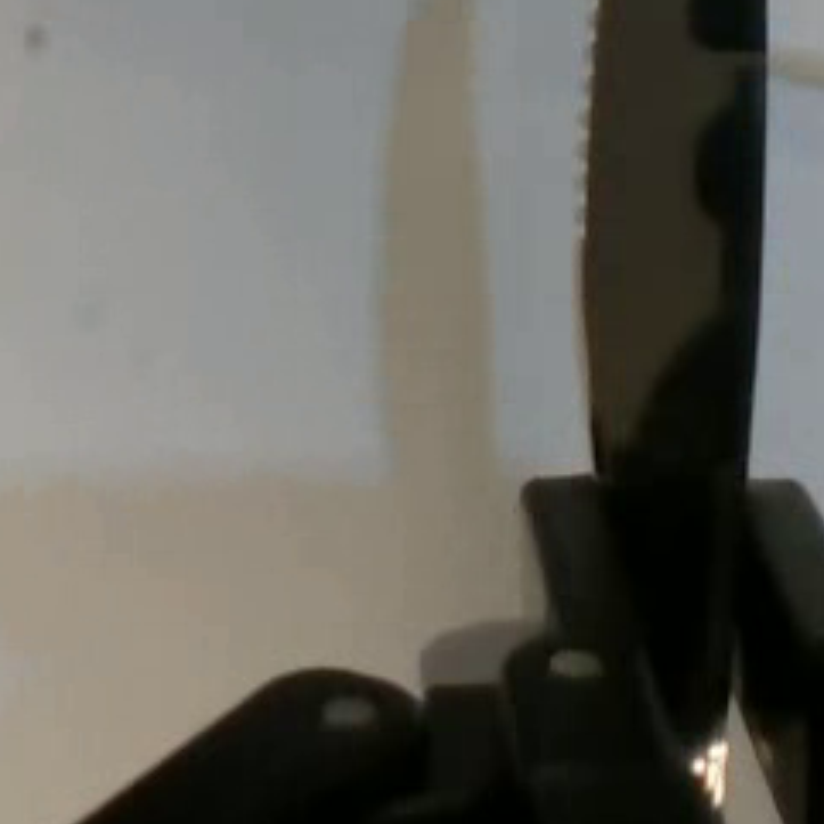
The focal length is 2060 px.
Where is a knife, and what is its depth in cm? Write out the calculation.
Pixel: (682, 8)
Edges: (590, 97), (760, 103)
Apparent span = √((760 - 590)² + (103 - 97)²) = 170 px
Actual span ≈ 1.4 cm
Distance from the camera = focal length · actual span / apparent span = 2060 · 1.4 / 170 = 17.0 cm
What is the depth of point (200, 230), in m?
0.334
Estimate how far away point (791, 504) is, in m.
0.170
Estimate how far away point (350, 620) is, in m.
0.325
